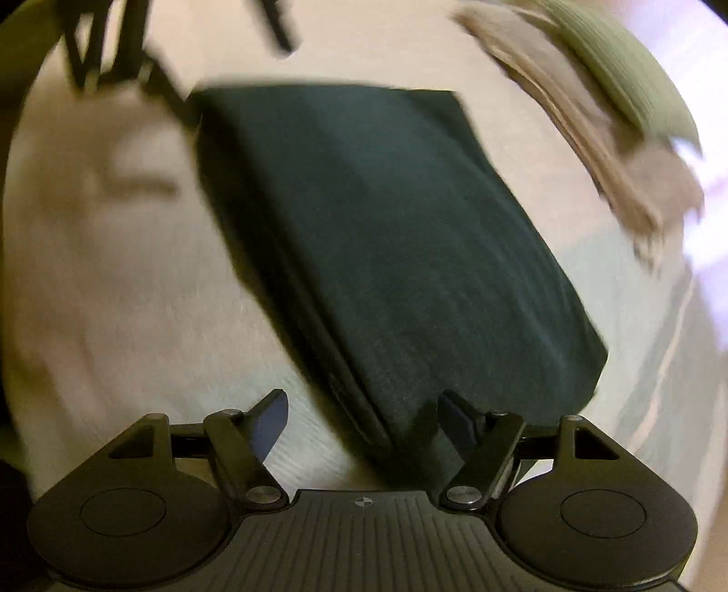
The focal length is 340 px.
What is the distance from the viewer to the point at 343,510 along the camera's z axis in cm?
5.4

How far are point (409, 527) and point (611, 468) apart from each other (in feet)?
0.163

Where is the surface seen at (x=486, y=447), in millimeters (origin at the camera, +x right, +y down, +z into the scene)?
(31, 37, 76)

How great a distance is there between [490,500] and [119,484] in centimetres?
7.6

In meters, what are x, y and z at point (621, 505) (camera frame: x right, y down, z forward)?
(0.051, 0.040, 0.043)

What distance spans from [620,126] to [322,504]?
0.747 meters

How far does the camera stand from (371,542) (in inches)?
1.80

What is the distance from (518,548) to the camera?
0.040 m

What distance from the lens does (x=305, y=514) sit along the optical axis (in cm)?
5.2

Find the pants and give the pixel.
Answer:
(387, 237)

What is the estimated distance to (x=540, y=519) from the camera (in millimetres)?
46

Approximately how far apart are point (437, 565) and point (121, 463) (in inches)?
2.74

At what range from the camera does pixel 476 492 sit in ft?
0.188

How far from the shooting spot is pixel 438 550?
43mm

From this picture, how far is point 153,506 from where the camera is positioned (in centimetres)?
4.6
